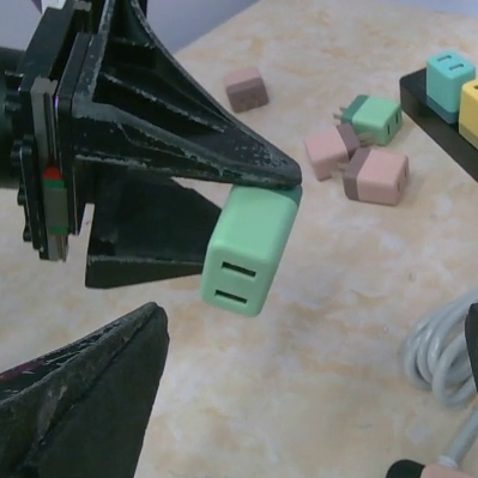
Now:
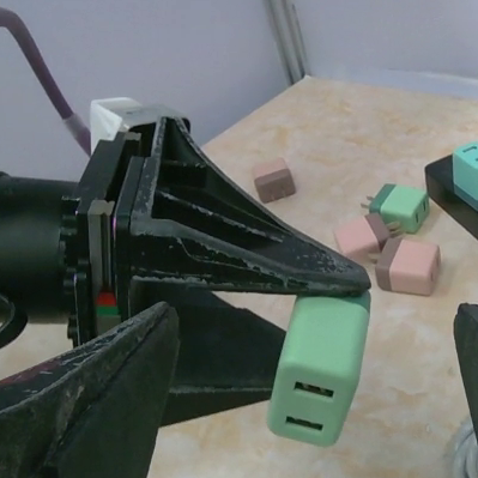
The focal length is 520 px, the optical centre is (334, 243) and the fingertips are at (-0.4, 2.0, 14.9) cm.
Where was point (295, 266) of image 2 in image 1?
[231, 157]
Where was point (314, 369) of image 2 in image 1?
[240, 252]
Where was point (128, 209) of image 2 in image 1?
[70, 90]
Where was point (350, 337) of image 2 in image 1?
[276, 226]
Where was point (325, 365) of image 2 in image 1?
[250, 250]
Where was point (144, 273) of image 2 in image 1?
[86, 153]
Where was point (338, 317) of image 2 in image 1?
[268, 207]
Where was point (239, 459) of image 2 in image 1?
[203, 353]
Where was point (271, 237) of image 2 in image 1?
[213, 127]
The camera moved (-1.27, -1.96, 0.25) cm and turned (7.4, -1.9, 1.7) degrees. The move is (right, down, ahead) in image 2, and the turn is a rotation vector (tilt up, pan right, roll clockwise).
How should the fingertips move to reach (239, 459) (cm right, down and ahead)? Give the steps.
Match in image 1: (203, 353)
Lens distortion: small
Corrected for the turn = (203, 353) rotated by (-7.4, 1.9, -1.7) degrees = (221, 428)
Parallax in y = 428 − 459 = -31 px
Pixels from centre = 428 − 243 = 185 px
Depth = (focal length × move down − pixels from centre × move ahead) / parallax = (520 × (-1.96) − 185 × 0.25) / (-31) = (-1019.2 − 46.25) / (-31) = -1065.45 / (-31) = 34.4 cm
Right of the camera ≈ -6.4 cm
Down from the camera ≈ 14.5 cm
Offset = (right, down, depth) − fingertips = (-6.4, 14.5, 34.4) − (-0.4, 2.0, 14.9) = (-6.0, 12.5, 19.5) cm
Would closing now pinch that exact spot? no
